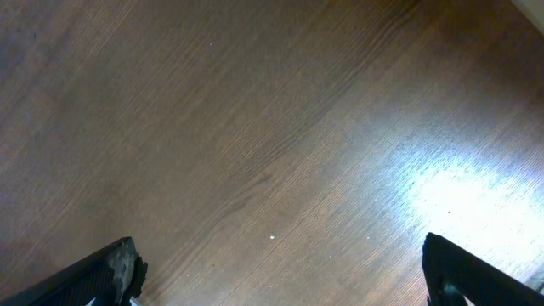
Query: What depth does the camera see the spot at column 186, row 231 at? Round it. Answer in a sentence.
Result: Its depth is about 38 cm.
Query: Let me know the depth of the spot at column 94, row 161. Round it. Tell me briefly.
Result: Estimated at 37 cm.
Query: How far away from the viewer does the spot at column 161, row 131 sit? Round it. Tell me briefly.
Result: About 36 cm.
Query: How far is the spot at column 443, row 212 away from the spot at column 178, row 260? Round it. Answer in a sentence.
Result: They're about 37 cm apart.
Query: 30 cm: is the spot at column 361, row 210 farther than that from the camera? (yes/no)
Result: Yes
Query: please estimate depth for the spot at column 405, row 103
Round it. Answer in a sentence.
Result: I'd estimate 36 cm.
Query: Not the pixel distance, the real one: how far is the spot at column 405, row 103 from the spot at column 94, row 161? Round it. Tell me briefly.
Result: Around 42 cm, point to point.
